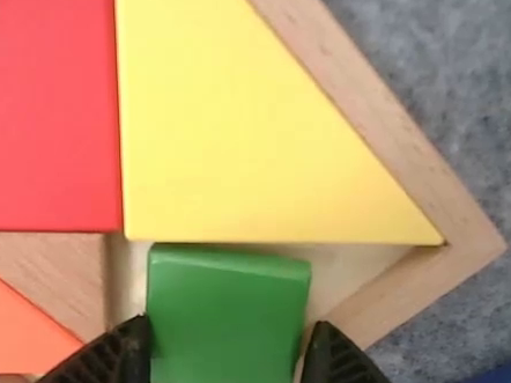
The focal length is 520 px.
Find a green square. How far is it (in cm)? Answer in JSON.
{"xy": [224, 302], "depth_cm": 11.8}
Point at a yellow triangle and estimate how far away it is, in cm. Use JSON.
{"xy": [242, 125], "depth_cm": 10.8}
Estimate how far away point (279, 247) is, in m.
0.13
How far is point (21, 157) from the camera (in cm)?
11.0
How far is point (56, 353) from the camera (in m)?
0.13
